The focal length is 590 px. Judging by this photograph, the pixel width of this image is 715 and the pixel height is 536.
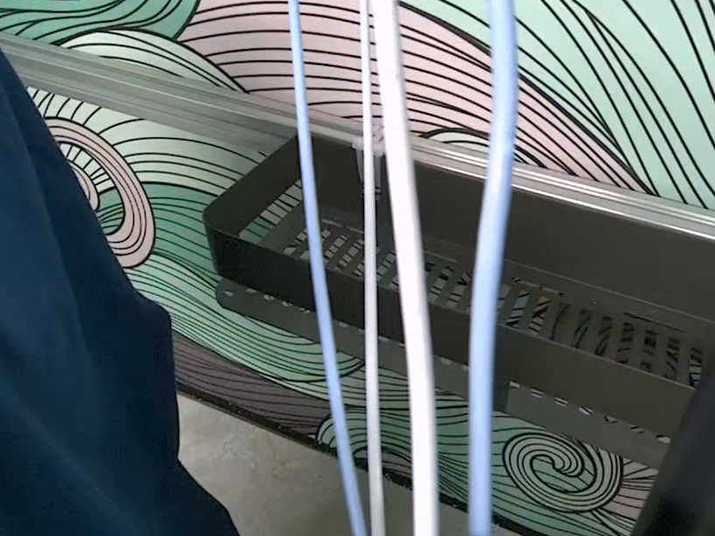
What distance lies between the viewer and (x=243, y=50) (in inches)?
18.83

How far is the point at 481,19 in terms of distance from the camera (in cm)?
37.4

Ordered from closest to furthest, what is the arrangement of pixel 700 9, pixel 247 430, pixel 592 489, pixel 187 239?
pixel 700 9, pixel 592 489, pixel 187 239, pixel 247 430

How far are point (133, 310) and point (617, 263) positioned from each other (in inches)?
12.35

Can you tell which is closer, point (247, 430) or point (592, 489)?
point (592, 489)

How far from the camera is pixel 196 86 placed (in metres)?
0.51

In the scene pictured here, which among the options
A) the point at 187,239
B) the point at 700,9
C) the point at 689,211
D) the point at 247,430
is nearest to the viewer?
the point at 700,9

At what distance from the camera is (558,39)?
0.36m

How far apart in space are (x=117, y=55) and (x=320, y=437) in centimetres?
44.4

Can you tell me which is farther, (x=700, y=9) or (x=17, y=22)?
(x=17, y=22)

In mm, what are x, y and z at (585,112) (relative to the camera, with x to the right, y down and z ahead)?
(153, -96, 373)

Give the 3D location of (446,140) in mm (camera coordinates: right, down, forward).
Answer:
(70, -90, 437)

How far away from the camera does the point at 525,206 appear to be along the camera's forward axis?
39.6cm

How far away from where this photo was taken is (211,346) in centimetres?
74.3

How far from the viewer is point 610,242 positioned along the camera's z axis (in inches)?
15.02

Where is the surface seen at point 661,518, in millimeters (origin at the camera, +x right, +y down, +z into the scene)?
(64, 49, 118)

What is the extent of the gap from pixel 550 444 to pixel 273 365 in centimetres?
32.2

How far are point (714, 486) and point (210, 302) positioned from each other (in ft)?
2.09

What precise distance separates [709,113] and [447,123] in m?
0.17

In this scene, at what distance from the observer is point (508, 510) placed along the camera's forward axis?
0.65 meters

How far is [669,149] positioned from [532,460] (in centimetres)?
34.7

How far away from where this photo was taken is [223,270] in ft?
1.24
